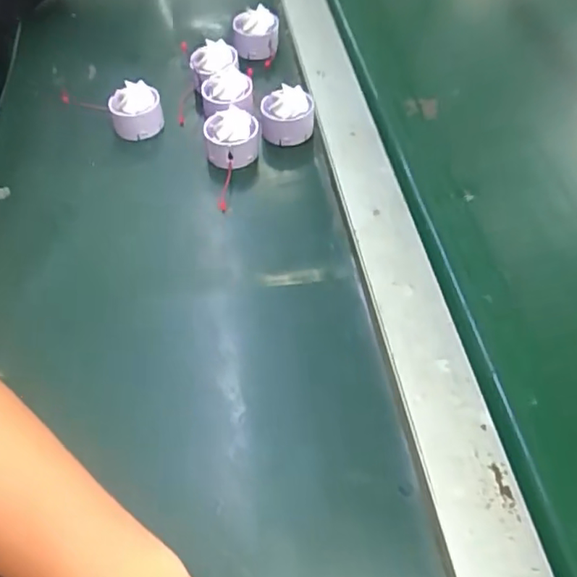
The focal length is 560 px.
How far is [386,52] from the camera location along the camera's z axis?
58.92 inches

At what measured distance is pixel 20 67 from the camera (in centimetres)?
57.8

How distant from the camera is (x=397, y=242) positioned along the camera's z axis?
447 millimetres

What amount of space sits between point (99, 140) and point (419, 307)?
1.051 ft

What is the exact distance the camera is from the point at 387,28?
1412 mm

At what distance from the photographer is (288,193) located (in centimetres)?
48.5

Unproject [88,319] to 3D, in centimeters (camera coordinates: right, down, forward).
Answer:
(-14.4, 2.2, 39.0)

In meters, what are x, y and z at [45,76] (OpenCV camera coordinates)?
(-0.257, -0.223, 0.577)

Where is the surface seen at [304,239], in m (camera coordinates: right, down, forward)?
(0.011, -0.038, 0.440)

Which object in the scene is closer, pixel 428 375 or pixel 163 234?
pixel 428 375

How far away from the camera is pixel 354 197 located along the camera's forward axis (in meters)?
0.472

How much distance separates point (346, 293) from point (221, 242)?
0.107m

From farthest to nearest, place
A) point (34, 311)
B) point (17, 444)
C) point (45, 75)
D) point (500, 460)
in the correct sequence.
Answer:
1. point (45, 75)
2. point (34, 311)
3. point (500, 460)
4. point (17, 444)

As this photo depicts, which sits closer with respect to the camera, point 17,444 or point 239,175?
point 17,444

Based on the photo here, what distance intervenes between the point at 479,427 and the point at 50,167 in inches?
15.99

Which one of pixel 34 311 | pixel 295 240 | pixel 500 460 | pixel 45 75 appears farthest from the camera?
pixel 45 75

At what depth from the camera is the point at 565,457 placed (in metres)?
0.610

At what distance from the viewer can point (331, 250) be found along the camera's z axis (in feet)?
1.425

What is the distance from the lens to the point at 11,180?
481 mm

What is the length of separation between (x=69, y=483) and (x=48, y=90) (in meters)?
0.428

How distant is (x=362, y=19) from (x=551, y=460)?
1095 millimetres

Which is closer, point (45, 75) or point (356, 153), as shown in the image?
point (356, 153)

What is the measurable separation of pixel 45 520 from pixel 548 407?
1.742ft
